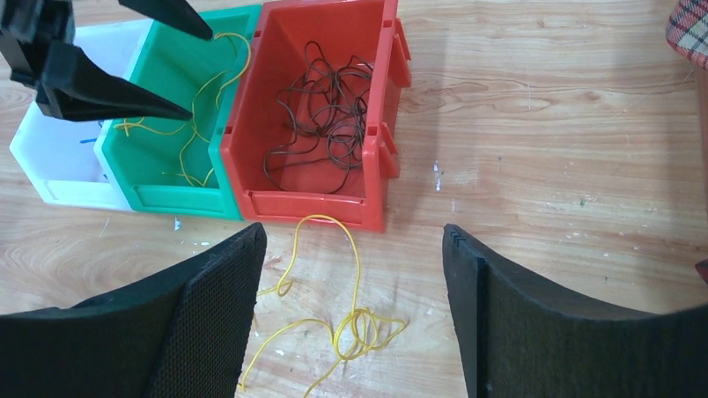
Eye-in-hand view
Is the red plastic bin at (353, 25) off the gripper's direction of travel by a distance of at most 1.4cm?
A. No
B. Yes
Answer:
A
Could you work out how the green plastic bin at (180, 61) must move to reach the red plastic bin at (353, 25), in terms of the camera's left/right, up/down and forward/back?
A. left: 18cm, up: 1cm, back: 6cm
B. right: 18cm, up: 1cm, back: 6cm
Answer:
B
